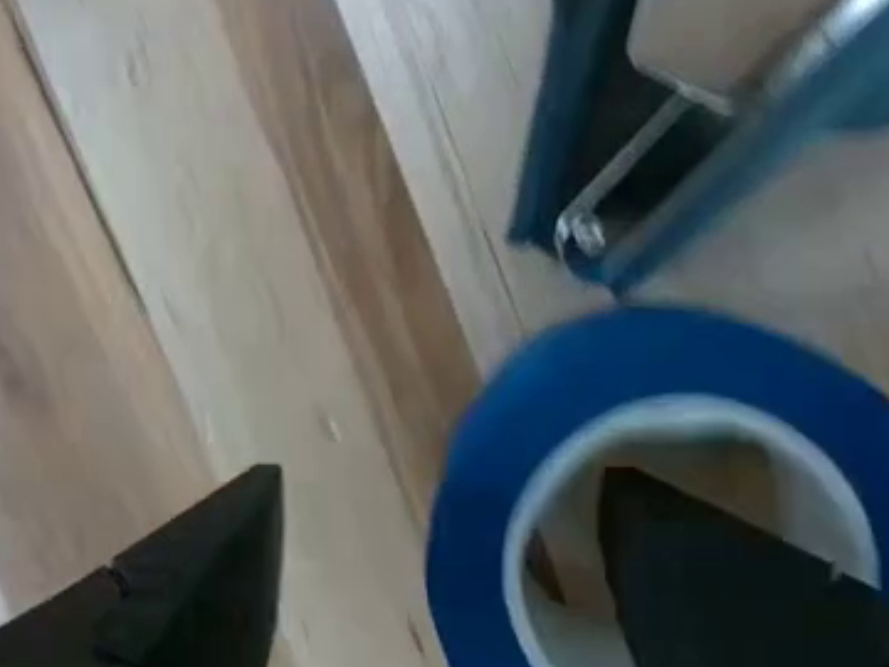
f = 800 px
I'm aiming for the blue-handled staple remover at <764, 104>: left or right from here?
right
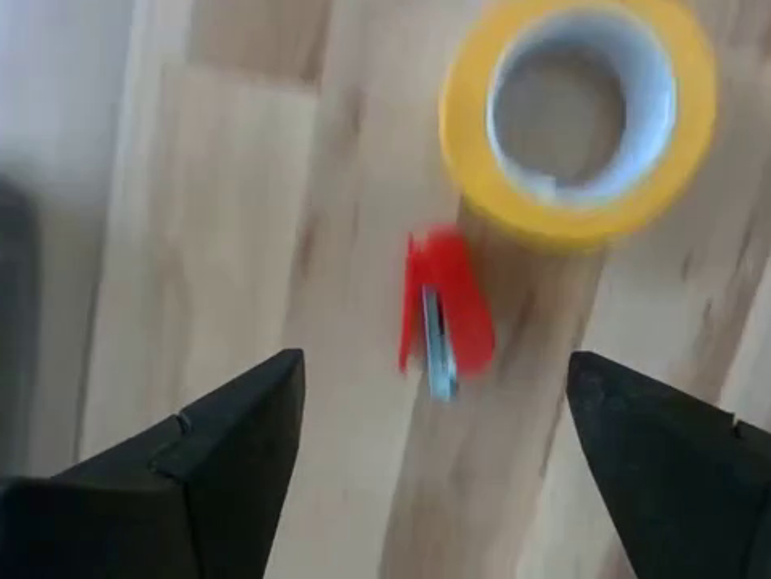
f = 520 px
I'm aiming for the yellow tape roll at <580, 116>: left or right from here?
right
